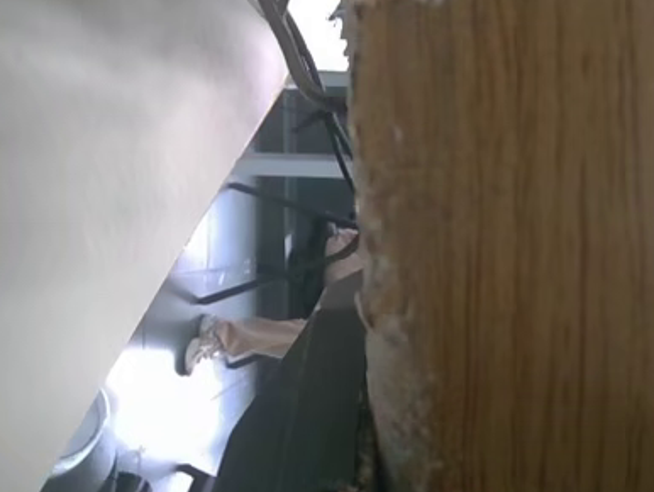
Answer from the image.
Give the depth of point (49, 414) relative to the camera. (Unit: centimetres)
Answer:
Around 19.3 cm
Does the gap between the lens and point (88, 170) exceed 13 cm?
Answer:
Yes
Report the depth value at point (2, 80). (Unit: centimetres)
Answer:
Around 16.4 cm
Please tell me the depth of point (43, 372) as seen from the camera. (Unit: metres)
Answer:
Around 0.188 m
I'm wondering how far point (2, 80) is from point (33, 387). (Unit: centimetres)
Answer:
Around 7.9 cm
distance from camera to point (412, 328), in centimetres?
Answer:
Around 5.8 cm
